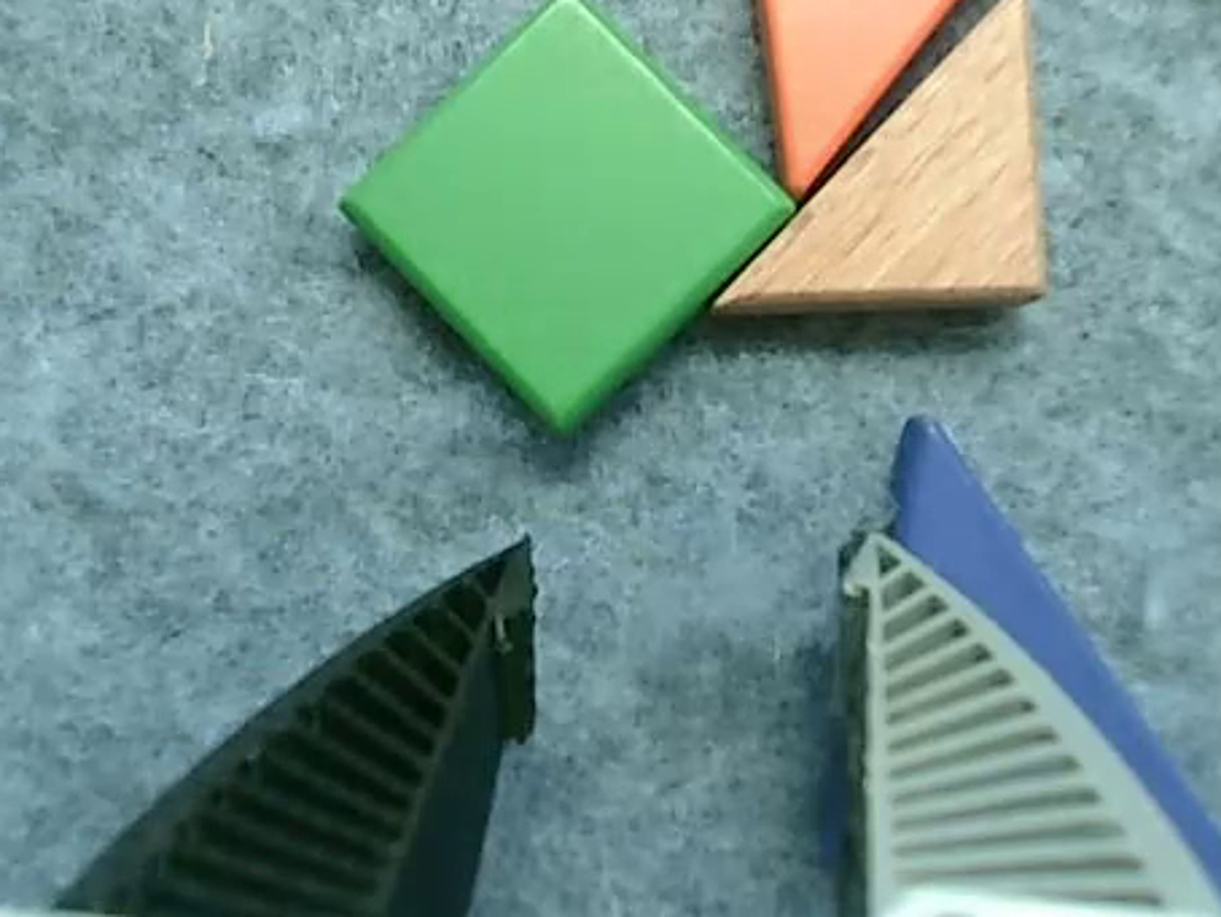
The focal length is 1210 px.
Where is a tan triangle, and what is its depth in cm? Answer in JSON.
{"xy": [926, 219], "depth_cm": 12.7}
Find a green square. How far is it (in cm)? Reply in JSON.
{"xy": [568, 211], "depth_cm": 12.8}
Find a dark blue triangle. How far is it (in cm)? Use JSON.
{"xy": [950, 523], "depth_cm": 12.4}
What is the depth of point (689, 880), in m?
0.130
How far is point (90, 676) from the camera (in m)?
0.134
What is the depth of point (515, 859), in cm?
13.1
